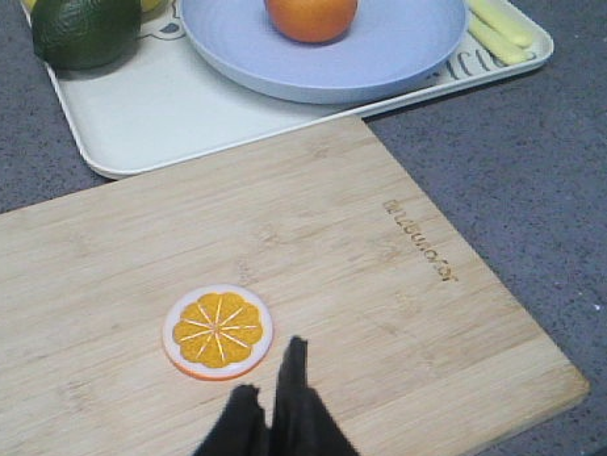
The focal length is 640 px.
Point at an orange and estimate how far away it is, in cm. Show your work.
Pixel: (298, 25)
Opposite edges: (272, 21), (351, 21)
Size in the image = 351 - 272 = 79 px
Real size ~ 6.2 cm
Distance from the camera = focal length * real size / size in the image = 640 * 6.2 / 79 = 50.2 cm
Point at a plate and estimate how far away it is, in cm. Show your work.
Pixel: (398, 40)
Opposite edges: (199, 51), (452, 51)
Size in the image = 452 - 199 = 253 px
Real size ~ 19.0 cm
Distance from the camera = focal length * real size / size in the image = 640 * 19.0 / 253 = 48.1 cm
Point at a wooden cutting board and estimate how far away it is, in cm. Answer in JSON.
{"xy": [30, 410], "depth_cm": 30.6}
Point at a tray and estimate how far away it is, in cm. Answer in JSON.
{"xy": [155, 112], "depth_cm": 46.8}
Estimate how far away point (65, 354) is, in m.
0.325
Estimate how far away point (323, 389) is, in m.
0.318
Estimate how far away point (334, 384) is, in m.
0.320
